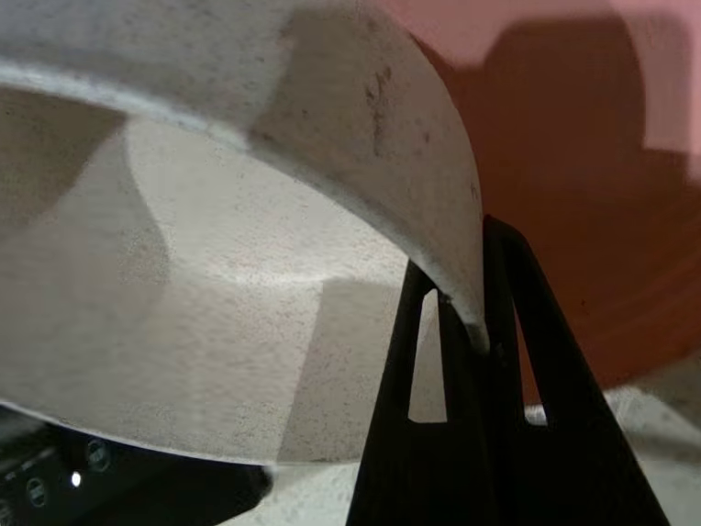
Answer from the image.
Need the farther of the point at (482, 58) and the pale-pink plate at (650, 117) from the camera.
the point at (482, 58)

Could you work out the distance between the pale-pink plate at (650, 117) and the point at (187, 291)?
136 millimeters

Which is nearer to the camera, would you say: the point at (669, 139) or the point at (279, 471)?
the point at (669, 139)

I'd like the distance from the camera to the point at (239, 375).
181 millimeters

